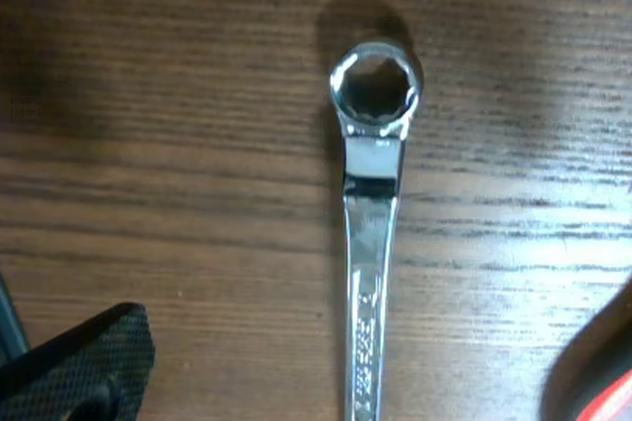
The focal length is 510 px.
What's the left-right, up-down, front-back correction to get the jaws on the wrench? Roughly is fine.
Left: 0 cm, up: 4 cm, forward: 3 cm.
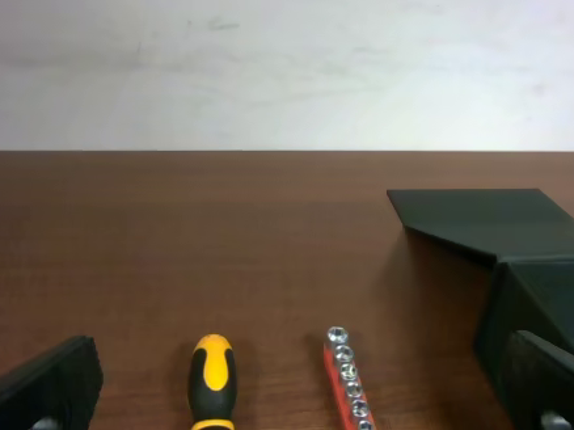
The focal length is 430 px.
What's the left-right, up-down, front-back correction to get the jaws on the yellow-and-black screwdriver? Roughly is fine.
Left: 6 cm, down: 14 cm, forward: 11 cm.
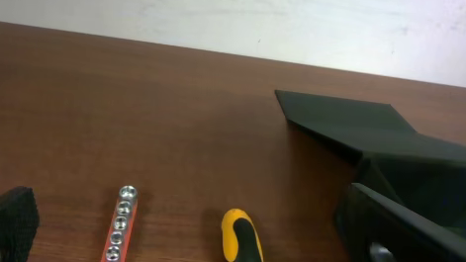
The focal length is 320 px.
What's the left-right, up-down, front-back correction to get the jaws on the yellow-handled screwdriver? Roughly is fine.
Right: 4 cm, down: 14 cm, forward: 10 cm.
